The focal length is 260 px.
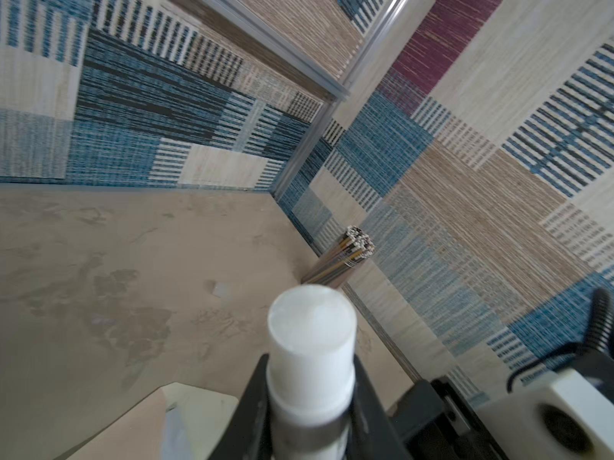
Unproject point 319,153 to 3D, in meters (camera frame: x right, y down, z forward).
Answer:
(0.039, -0.233, 0.830)

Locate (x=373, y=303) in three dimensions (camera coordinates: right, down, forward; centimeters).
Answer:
(19.6, 20.3, 76.8)

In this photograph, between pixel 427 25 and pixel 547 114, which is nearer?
pixel 547 114

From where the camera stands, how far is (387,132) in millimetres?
698

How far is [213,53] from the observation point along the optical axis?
488 millimetres

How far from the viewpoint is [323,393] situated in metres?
0.06

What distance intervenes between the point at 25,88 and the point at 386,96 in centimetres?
71.3

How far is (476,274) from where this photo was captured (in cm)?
60.8

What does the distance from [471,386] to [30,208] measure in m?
0.94

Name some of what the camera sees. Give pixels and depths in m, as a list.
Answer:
- white glue stick [312,338]: 0.062 m

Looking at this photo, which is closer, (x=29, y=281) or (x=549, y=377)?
(x=549, y=377)

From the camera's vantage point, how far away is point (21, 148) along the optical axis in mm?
405

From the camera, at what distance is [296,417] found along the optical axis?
0.07m

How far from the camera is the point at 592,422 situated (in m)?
0.11

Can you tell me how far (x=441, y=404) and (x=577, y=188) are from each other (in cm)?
57.7

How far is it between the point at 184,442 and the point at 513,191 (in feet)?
2.35

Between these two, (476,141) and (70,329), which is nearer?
(70,329)

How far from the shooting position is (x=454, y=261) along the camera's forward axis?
0.63 m
